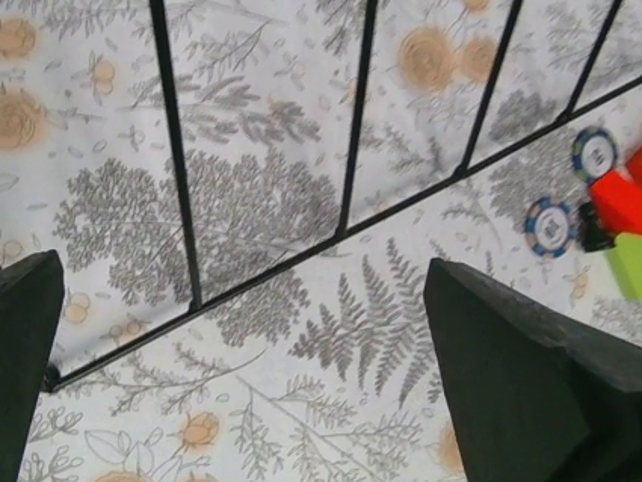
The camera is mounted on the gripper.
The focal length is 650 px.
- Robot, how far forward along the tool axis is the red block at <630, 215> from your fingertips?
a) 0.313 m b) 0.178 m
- b
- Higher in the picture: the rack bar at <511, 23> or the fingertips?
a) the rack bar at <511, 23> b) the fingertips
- a
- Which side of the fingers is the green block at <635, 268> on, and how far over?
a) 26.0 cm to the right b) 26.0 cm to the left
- a
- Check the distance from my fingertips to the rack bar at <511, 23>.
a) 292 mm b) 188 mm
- a
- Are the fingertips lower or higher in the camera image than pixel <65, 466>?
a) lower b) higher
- b
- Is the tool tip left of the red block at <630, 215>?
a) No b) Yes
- b
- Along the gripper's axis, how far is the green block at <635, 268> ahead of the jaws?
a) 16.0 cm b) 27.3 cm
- a
